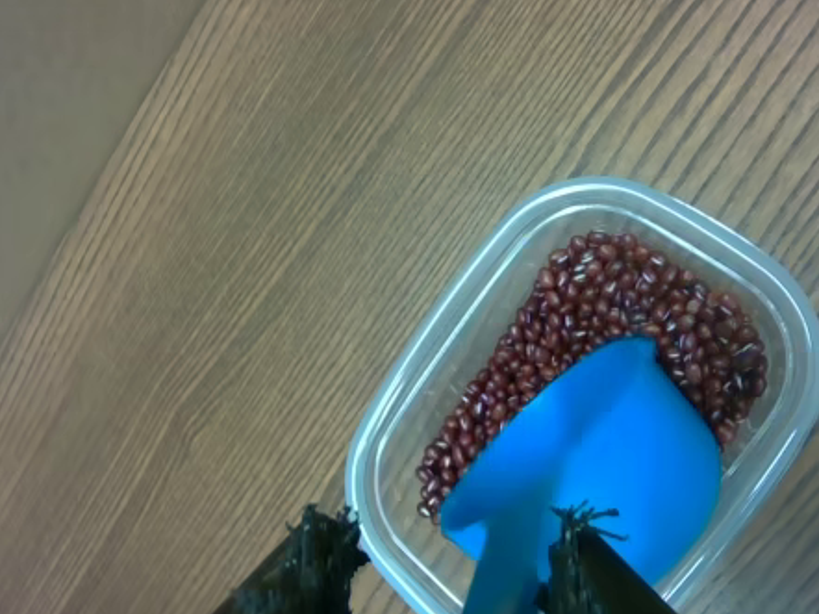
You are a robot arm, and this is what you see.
Q: Quick check: fingertips to the bowl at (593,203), along the approach axis, how far?
A. 129 millimeters
B. 216 millimeters
C. 362 millimeters
A: A. 129 millimeters
Q: Is the bowl positioned to the left or right of the gripper in this frame?
A. left
B. right
A: B. right
Q: Which way in the onboard image, up or down, gets the tool pointing at the bowl?
A. down
B. up
A: B. up
